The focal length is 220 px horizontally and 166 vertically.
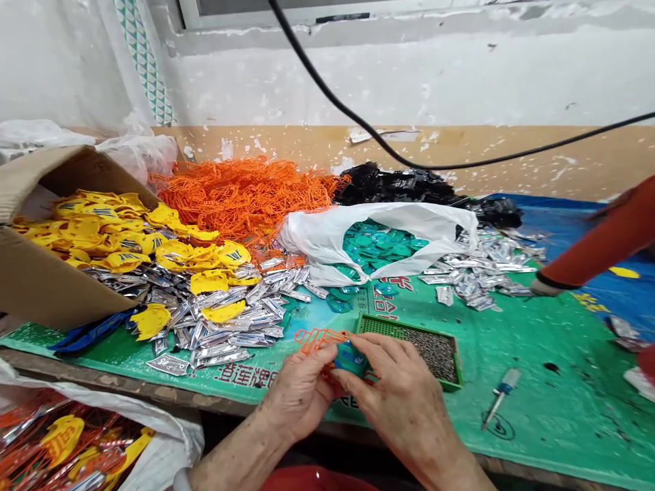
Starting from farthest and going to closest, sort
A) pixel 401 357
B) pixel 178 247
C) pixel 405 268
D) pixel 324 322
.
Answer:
pixel 405 268 → pixel 178 247 → pixel 324 322 → pixel 401 357

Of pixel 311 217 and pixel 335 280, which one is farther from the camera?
pixel 311 217

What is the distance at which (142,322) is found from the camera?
1.017 feet

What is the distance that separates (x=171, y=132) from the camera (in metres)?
0.722

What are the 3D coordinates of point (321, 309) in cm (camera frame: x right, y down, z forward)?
(-1.3, 16.1, 40.8)

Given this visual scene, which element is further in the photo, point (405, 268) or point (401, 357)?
point (405, 268)

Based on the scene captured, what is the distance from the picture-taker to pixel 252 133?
0.750m

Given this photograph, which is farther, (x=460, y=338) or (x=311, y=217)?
(x=311, y=217)

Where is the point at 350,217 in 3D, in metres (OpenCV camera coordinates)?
(0.047, -0.083, 0.504)

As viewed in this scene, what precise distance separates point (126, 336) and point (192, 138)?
0.892 meters

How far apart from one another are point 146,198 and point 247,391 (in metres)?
0.542

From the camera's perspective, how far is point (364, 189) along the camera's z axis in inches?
30.01

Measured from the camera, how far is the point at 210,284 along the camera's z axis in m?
0.383

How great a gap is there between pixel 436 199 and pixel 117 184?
0.825 m

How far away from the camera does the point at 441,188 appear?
29.57 inches

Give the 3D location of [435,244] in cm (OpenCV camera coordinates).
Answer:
(24.0, -0.3, 54.3)

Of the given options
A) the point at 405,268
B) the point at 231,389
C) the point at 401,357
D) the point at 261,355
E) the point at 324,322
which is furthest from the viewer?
the point at 405,268

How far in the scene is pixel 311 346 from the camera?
270 millimetres

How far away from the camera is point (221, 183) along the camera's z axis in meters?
0.642

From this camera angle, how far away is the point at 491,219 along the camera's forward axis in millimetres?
765

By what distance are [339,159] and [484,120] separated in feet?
1.403

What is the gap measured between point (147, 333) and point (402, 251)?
0.558 meters

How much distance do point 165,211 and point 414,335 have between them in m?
0.622
